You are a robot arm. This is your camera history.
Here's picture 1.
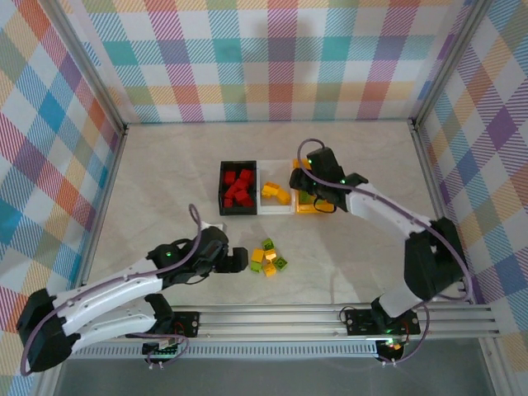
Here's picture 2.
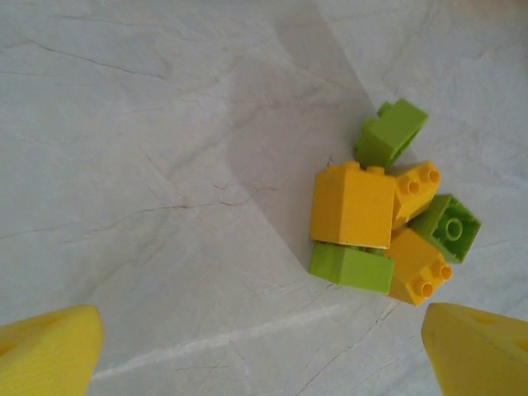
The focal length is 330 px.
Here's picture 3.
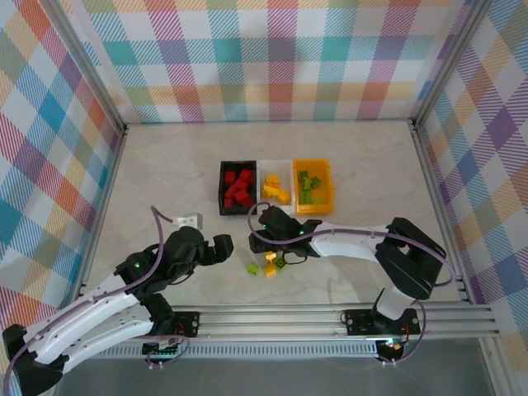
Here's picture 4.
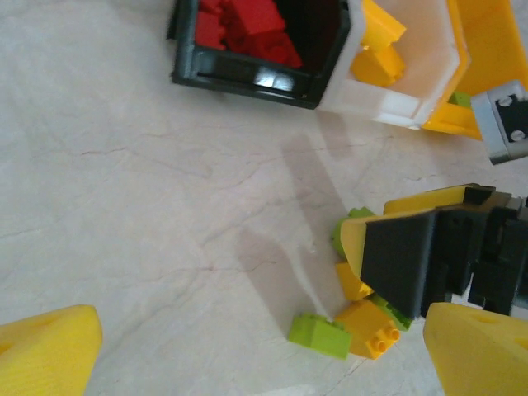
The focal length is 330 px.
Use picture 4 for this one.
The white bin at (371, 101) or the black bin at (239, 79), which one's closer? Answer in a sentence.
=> The black bin is closest.
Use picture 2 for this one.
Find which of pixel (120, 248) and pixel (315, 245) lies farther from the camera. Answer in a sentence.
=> I think pixel (315, 245).
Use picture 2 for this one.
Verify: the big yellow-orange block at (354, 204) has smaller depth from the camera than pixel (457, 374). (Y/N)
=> N
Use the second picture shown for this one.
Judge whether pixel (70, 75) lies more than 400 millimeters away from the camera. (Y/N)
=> N
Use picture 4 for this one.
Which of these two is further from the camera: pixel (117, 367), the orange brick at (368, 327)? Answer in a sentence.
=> I'd go with the orange brick at (368, 327).
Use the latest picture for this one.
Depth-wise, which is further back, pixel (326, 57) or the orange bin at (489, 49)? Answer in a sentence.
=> That would be the orange bin at (489, 49).
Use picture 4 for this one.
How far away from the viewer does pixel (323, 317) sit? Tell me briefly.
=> Close to 235 millimeters.
